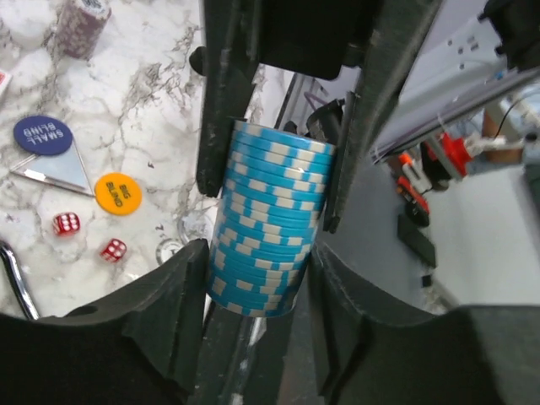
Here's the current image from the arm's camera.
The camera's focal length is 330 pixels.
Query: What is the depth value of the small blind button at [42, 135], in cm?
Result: 31.7 cm, roughly.
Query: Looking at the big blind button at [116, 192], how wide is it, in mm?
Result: It's about 47 mm across.
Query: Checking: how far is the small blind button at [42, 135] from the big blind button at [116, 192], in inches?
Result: Best guess: 3.4 in.
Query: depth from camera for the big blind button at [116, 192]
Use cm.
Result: Estimated at 35.4 cm.
